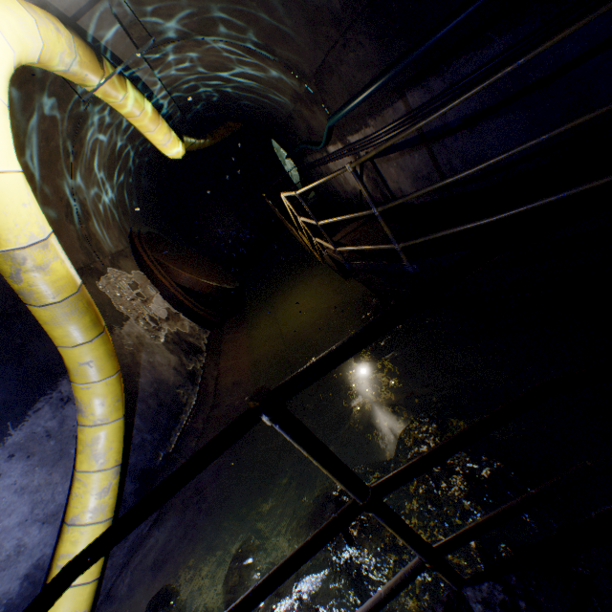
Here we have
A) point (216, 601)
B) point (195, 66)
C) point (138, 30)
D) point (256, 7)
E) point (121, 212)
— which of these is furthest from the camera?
point (121, 212)

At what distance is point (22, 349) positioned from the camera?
3.26m

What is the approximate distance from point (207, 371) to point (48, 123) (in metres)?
4.14

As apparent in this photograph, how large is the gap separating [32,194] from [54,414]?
2378 mm

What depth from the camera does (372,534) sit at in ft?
7.66

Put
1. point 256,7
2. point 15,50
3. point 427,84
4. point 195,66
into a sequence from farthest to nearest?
point 195,66 > point 256,7 > point 427,84 > point 15,50

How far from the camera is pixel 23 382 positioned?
3205 mm

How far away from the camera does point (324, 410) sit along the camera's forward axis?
13.0 ft

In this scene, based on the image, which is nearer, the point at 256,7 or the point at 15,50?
the point at 15,50

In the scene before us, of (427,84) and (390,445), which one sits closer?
(390,445)

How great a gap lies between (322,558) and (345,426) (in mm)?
1317

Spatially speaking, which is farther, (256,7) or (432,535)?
(256,7)

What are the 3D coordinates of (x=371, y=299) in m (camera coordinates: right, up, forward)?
(1.00, 0.09, 4.66)

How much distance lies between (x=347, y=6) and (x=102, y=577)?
21.2ft

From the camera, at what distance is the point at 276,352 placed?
5738mm

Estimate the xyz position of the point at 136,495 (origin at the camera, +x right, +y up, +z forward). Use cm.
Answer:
(-205, -229, 369)

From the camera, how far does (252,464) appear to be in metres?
3.82

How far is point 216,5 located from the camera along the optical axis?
357 cm

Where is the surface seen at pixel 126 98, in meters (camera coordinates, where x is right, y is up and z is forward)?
(-2.25, 2.59, 3.83)

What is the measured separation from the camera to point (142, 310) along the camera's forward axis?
209 inches

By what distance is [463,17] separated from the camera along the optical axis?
2676 millimetres

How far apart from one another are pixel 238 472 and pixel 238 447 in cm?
39

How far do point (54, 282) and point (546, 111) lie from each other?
4.65 m
